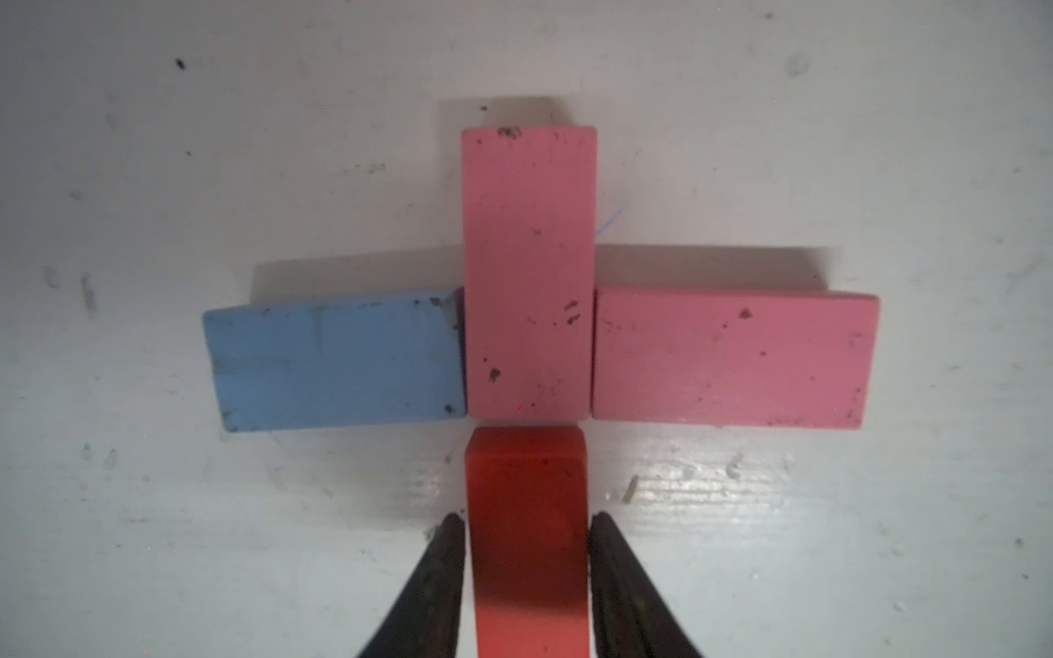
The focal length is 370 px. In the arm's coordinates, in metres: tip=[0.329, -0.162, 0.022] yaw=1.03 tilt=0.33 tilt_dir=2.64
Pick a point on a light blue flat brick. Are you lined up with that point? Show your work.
Light blue flat brick: pixel (336, 361)
Where the gripper would land: (524, 530)
Gap right in the picture ≈ -0.043 m
Gap up in the picture ≈ 0.043 m
Picture right, in the arm's axes = (cos(yaw), sin(yaw)) = (cos(1.03), sin(1.03)) = (0.515, 0.857)
Picture up, in the arm's axes = (-sin(yaw), cos(yaw)) = (-0.857, 0.515)
Move = gap right * picture right + gap up * picture up = -0.043 * (0.515, 0.857) + 0.043 * (-0.857, 0.515) = (-0.059, -0.015) m
Goal = tip + move = (0.329, -0.162) + (-0.059, -0.015) = (0.270, -0.177) m
Length of the move = sqrt((-0.059)^2 + (-0.015)^2) = 0.061 m
Lined up (within 0.02 m)? 0.061 >= 0.02, so no
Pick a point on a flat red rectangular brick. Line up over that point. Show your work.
Flat red rectangular brick: pixel (527, 474)
Where the gripper would land: (524, 530)
Gap right in the picture ≈ 0.000 m
Gap up in the picture ≈ 0.019 m
Picture right, in the arm's axes = (cos(yaw), sin(yaw)) = (cos(1.03), sin(1.03)) = (0.515, 0.857)
Picture up, in the arm's axes = (-sin(yaw), cos(yaw)) = (-0.857, 0.515)
Move = gap right * picture right + gap up * picture up = 0.000 * (0.515, 0.857) + 0.019 * (-0.857, 0.515) = (-0.016, 0.010) m
Goal = tip + move = (0.329, -0.162) + (-0.016, 0.010) = (0.313, -0.152) m
Length of the move = sqrt((-0.016)^2 + 0.010^2) = 0.019 m
Already lined up (within 0.02 m)? 0.019 < 0.02, so yes
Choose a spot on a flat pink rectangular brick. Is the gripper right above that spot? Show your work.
Flat pink rectangular brick: pixel (527, 268)
Where the gripper would land: (524, 530)
Gap right in the picture ≈ 0.001 m
Gap up in the picture ≈ 0.062 m
Picture right, in the arm's axes = (cos(yaw), sin(yaw)) = (cos(1.03), sin(1.03)) = (0.515, 0.857)
Picture up, in the arm's axes = (-sin(yaw), cos(yaw)) = (-0.857, 0.515)
Move = gap right * picture right + gap up * picture up = 0.001 * (0.515, 0.857) + 0.062 * (-0.857, 0.515) = (-0.053, 0.033) m
Goal = tip + move = (0.329, -0.162) + (-0.053, 0.033) = (0.276, -0.129) m
Length of the move = sqrt((-0.053)^2 + 0.033^2) = 0.062 m
Lined up (within 0.02 m)? 0.062 >= 0.02, so no
